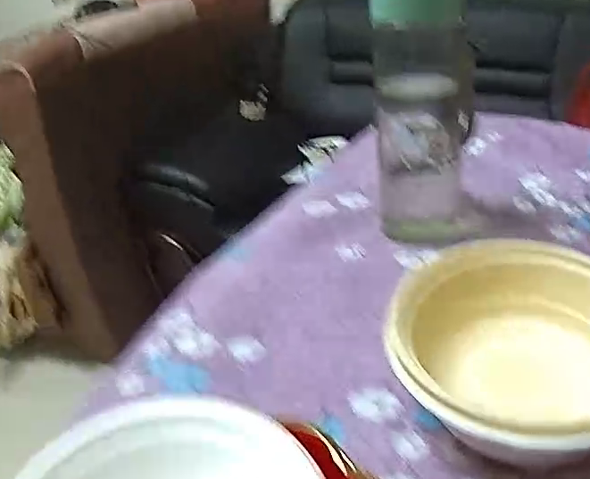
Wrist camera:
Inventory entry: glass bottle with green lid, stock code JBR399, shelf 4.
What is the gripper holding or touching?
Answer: Nothing that can be seen
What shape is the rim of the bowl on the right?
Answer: Round
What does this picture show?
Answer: Bowls and a clear bottle sit on a table with a purple flowered cloth, with a black padded seat and a brown piece of furniture behind it.
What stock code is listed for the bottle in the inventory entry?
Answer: The stock code listed for the bottle is JBR399.
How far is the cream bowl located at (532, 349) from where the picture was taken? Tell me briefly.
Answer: Its depth is about 0.30 m.
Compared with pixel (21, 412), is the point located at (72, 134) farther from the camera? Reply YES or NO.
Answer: NO
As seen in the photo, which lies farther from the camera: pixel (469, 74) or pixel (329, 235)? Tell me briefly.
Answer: Pixel (329, 235), by depth.
